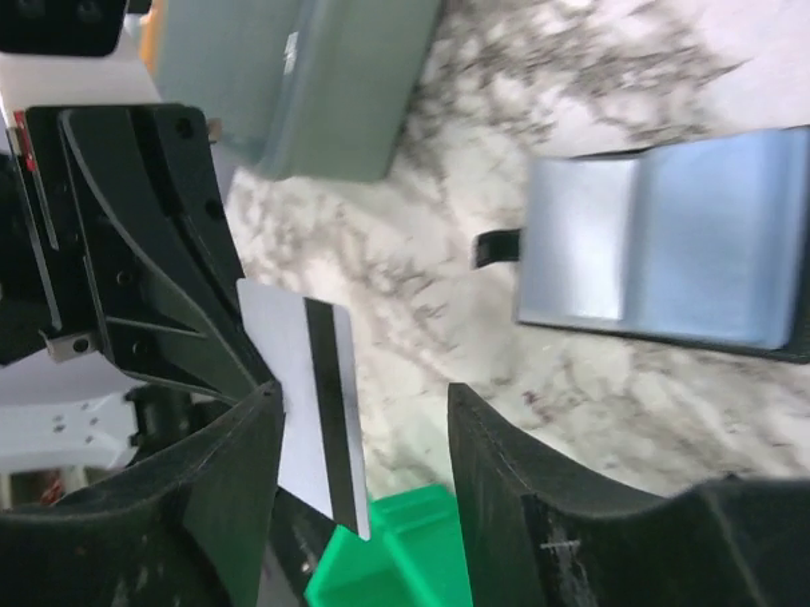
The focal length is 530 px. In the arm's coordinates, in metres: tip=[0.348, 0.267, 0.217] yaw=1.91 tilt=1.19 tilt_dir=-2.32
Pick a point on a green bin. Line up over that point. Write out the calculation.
Green bin: at (396, 587)
Going straight down, the gripper lands at: (662, 381)
Error right in the picture ~ -0.215 m
Error up in the picture ~ -0.165 m
Picture right, in the arm's axes = (cos(yaw), sin(yaw)) = (cos(1.91), sin(1.91)) = (-0.333, 0.943)
Picture up, in the arm's axes = (-sin(yaw), cos(yaw)) = (-0.943, -0.333)
Move = error right * picture right + error up * picture up = -0.215 * (-0.333, 0.943) + (-0.165) * (-0.943, -0.333) = (0.227, -0.148) m
Target = tip + move = (0.348, 0.267) + (0.227, -0.148) = (0.575, 0.119) m
Distance to move = sqrt(0.227**2 + (-0.148)**2) = 0.271 m
Lined up to begin with (within 0.02 m)? 0.271 >= 0.02, so no
